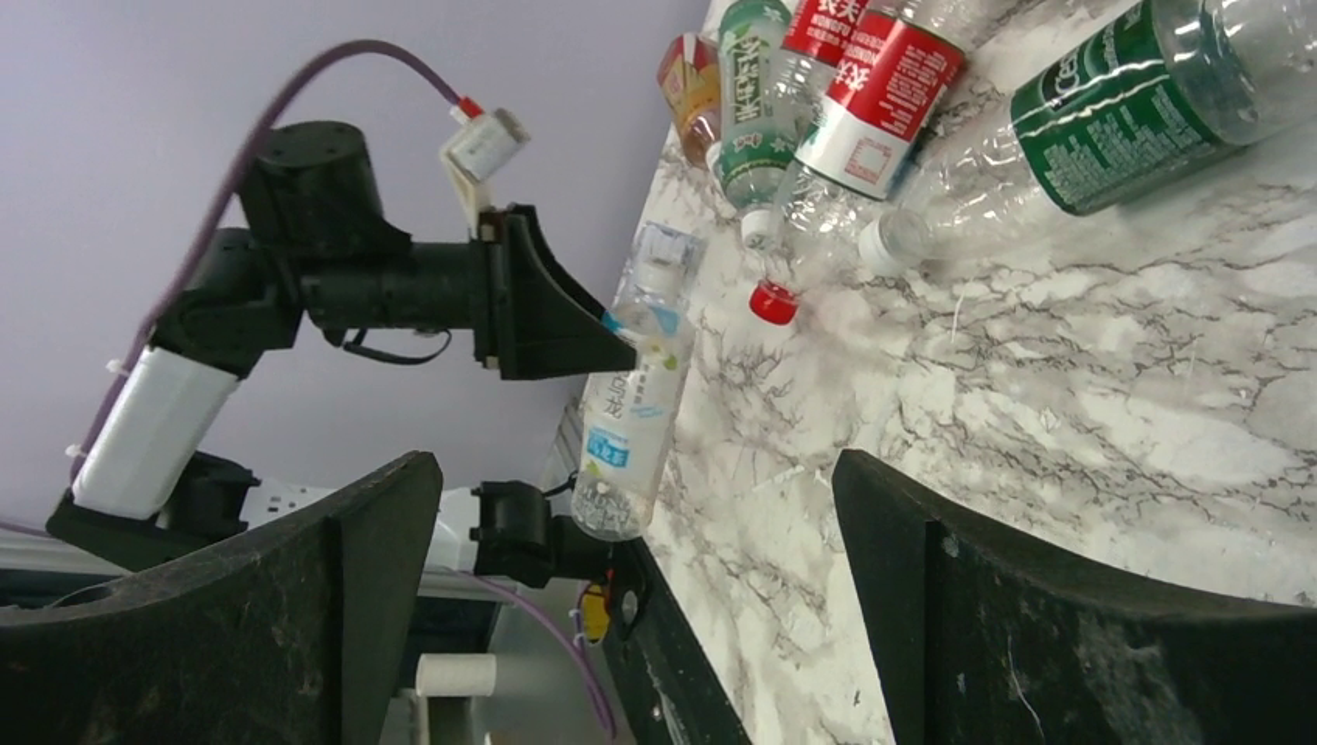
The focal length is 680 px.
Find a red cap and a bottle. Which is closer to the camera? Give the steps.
Red cap: at (775, 306), depth ≈ 45.2 cm
Bottle: at (1187, 81), depth ≈ 22.3 cm
Comparison: 22.3 < 45.2
Closer: bottle
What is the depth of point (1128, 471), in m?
0.265
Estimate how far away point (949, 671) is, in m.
0.091
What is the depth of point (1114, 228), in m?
0.289
